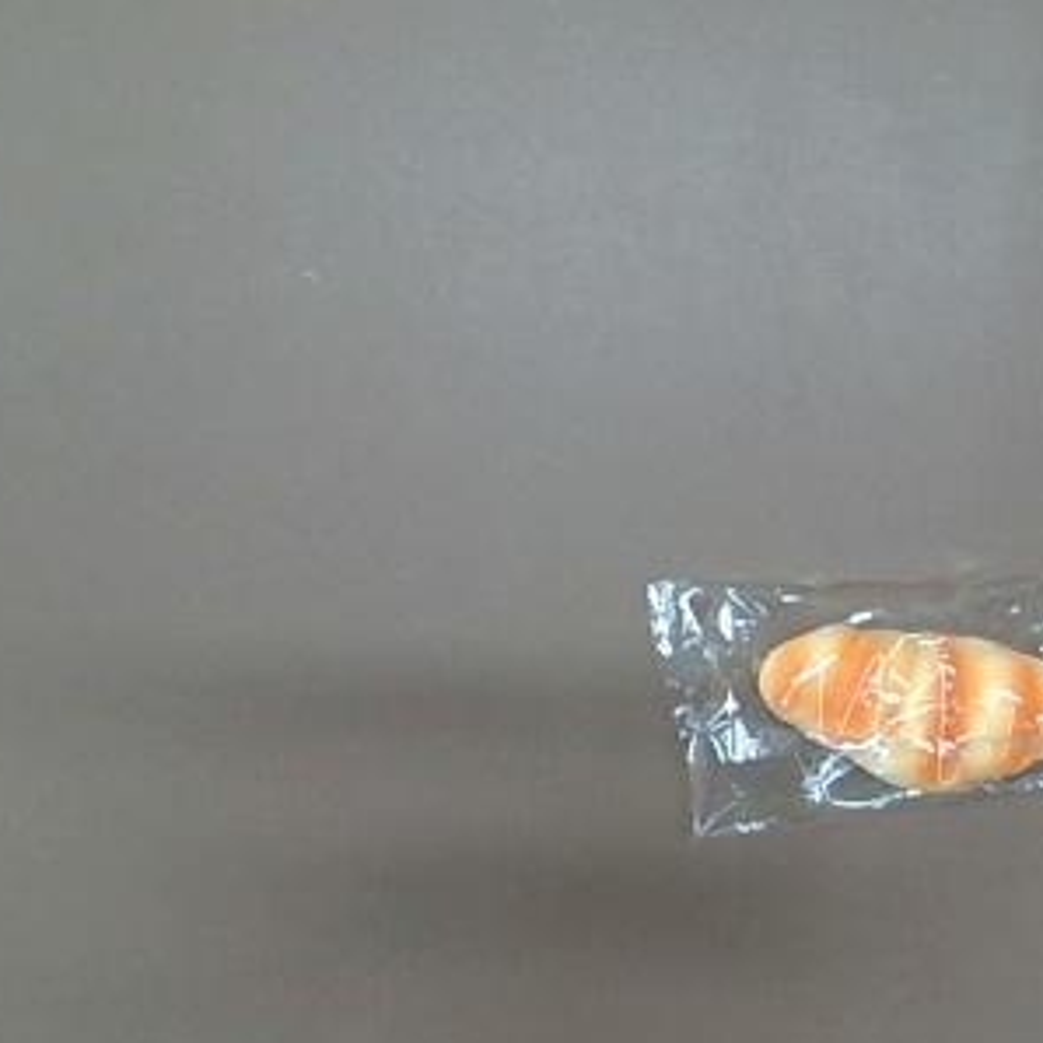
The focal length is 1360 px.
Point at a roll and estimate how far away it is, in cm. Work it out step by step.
Location: (918, 705)
Opposite edges: (918, 793), (933, 636)
Size in pixels = √((933 − 918)² + (793 − 636)²) = 158 px
Physical size ≈ 6.1 cm
Depth = focal length × physical size / size in pixels = 1360 × 6.1 / 158 = 52.5 cm
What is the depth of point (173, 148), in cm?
51.6
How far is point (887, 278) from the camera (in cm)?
52.6
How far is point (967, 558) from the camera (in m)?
0.541
